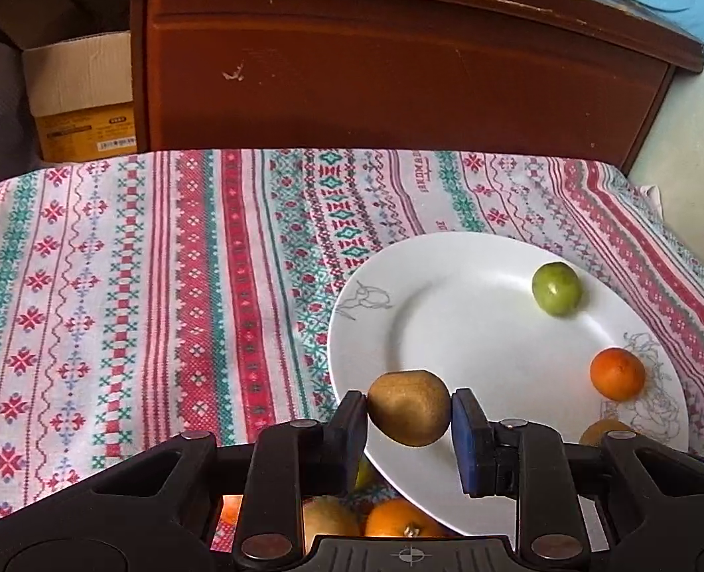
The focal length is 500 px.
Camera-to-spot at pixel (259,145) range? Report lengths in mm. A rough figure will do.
354

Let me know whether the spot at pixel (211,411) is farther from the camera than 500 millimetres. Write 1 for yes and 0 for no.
0

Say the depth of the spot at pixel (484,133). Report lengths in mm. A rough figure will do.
379

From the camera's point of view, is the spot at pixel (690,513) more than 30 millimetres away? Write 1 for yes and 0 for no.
1

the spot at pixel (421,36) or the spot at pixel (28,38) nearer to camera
spot at pixel (421,36)

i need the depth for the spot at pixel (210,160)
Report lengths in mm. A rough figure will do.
317

